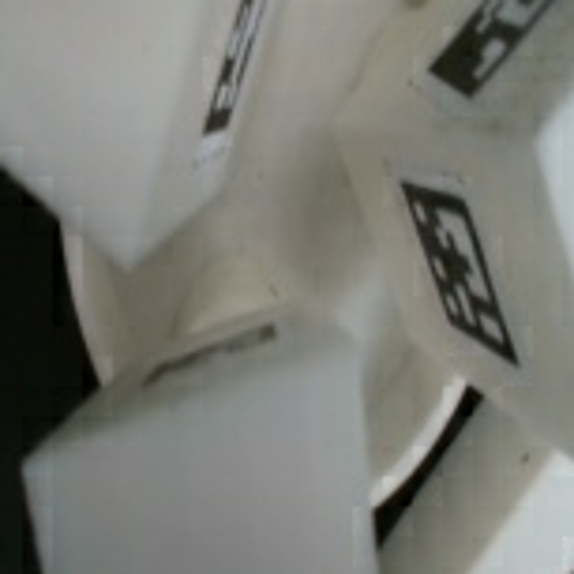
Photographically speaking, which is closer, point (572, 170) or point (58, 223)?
point (572, 170)

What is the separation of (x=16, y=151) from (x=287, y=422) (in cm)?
3.2

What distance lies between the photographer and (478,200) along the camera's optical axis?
0.09 metres

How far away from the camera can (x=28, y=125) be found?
0.201 feet

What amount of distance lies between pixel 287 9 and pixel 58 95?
0.294 ft

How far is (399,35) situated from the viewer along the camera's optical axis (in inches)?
5.19

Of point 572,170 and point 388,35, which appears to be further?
point 388,35

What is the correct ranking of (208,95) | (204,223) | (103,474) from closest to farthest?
(103,474) < (208,95) < (204,223)

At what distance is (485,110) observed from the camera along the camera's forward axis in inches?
3.28

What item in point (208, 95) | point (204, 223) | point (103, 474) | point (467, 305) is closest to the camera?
point (103, 474)

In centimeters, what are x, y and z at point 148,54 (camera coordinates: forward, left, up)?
(6.2, 1.5, 1.4)

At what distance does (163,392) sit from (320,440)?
20mm

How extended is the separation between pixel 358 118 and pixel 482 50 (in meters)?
0.03

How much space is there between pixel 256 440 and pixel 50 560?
0.02 m

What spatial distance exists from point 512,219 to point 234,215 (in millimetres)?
82

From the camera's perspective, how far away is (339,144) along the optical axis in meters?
0.14

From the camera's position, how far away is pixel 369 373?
0.537 feet

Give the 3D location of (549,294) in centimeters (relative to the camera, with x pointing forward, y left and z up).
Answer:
(8.0, -3.5, -0.1)

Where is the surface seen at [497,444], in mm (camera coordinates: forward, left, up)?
(165, -58, -24)

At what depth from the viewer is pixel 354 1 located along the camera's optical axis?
144mm

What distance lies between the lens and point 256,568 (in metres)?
0.06

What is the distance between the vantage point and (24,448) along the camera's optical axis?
166 mm
